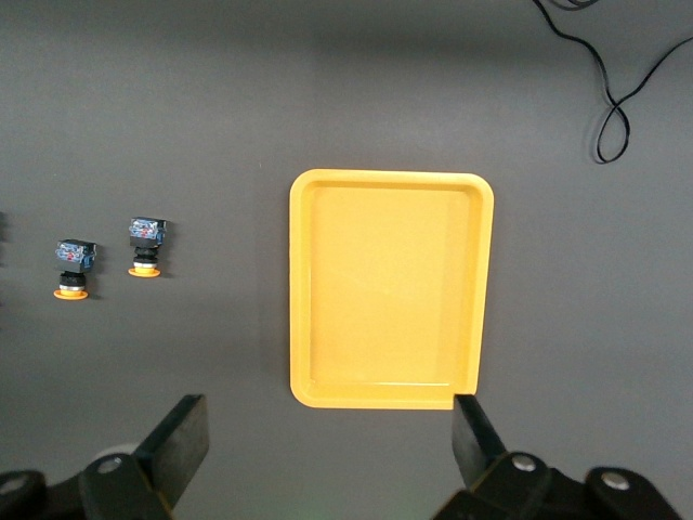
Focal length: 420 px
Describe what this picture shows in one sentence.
A black two-fingered gripper is seen above a grey surface holding an empty yellow tray, two small objects with dark tops and orange-yellow bases, and a looped black cable.
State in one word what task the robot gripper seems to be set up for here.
Sorting
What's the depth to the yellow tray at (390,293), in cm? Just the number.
59.5
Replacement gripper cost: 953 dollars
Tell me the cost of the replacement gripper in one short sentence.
The replacement gripper costs 953 dollars.
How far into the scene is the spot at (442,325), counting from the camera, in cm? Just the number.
60.6
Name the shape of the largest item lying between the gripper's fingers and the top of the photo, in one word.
Rectangle
